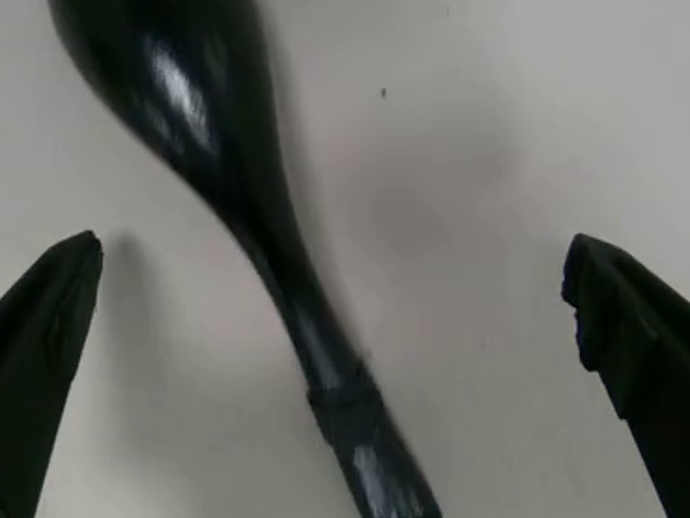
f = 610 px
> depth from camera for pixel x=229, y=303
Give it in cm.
13.3 cm
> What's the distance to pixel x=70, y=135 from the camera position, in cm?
12.0 cm
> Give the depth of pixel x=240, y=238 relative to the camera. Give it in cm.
12.1 cm
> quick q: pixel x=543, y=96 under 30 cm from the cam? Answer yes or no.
yes
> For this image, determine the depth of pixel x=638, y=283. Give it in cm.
10.6 cm
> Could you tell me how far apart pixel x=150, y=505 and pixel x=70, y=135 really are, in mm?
85 mm
